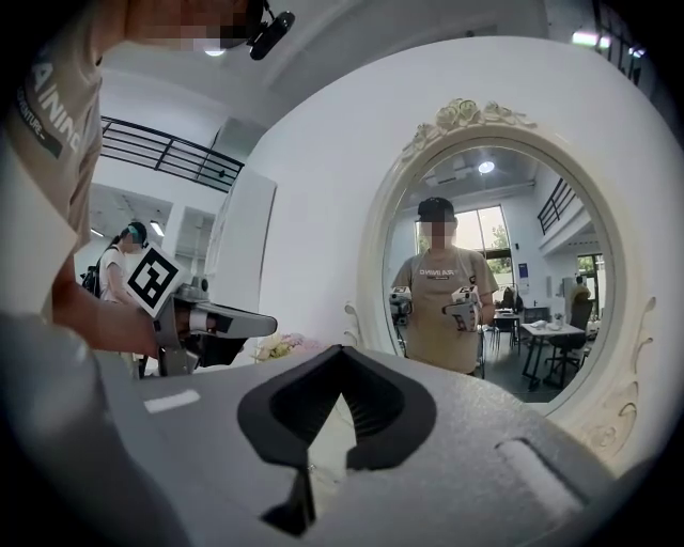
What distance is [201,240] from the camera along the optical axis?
303.2 cm

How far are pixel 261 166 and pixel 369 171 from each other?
172.6 cm

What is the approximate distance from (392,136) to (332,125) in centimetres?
45.6

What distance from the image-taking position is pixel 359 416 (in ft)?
0.265

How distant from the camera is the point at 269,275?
79.0 centimetres

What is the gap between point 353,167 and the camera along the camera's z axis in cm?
47.1

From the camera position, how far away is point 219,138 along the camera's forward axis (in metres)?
2.671

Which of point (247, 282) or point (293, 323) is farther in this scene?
point (247, 282)

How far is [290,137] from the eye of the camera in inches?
42.61

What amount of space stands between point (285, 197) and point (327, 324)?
725mm

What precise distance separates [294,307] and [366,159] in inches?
21.99

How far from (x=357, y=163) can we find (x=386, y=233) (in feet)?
0.934

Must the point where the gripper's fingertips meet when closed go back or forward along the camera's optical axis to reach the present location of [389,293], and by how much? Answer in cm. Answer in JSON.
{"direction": "forward", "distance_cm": 22.7}

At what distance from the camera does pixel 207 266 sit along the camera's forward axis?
114.7 centimetres

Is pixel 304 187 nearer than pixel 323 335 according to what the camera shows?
No

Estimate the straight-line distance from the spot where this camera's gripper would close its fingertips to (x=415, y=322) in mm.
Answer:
253

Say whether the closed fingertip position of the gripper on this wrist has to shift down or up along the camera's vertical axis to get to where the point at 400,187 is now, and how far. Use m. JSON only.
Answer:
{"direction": "up", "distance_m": 0.231}

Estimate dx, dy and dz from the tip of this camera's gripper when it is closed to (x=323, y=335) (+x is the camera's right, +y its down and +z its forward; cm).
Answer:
(-4.9, 14.4, 34.7)

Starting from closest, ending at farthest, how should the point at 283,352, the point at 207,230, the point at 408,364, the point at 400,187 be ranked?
the point at 408,364
the point at 400,187
the point at 283,352
the point at 207,230

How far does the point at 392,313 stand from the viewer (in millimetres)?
321

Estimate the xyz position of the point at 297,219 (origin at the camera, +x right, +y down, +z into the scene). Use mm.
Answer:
(-195, -216, 675)

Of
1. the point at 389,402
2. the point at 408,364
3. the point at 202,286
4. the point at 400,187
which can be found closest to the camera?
the point at 389,402

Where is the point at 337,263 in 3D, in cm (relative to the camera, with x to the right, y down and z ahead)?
(-1.5, -1.6, 45.6)

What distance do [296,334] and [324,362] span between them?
1.299ft

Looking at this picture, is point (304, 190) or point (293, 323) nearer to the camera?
point (293, 323)

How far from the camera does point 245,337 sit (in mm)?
168

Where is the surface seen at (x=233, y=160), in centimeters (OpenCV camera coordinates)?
(-238.2, -237.1, 275.7)
